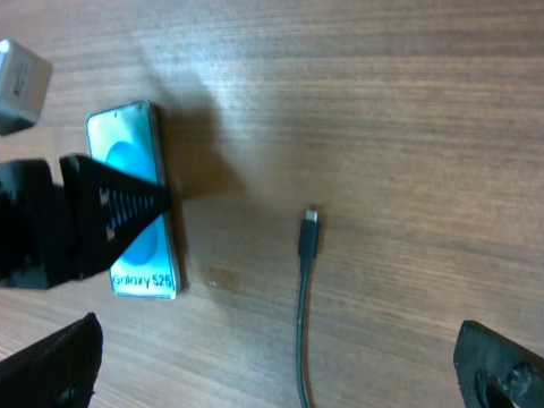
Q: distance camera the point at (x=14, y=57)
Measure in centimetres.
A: 19.4
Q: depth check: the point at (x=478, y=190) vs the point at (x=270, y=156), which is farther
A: point at (x=270, y=156)
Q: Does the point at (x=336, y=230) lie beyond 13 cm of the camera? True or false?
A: true
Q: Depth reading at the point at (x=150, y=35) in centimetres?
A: 26.6
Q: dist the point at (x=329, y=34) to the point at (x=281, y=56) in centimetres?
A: 3.1
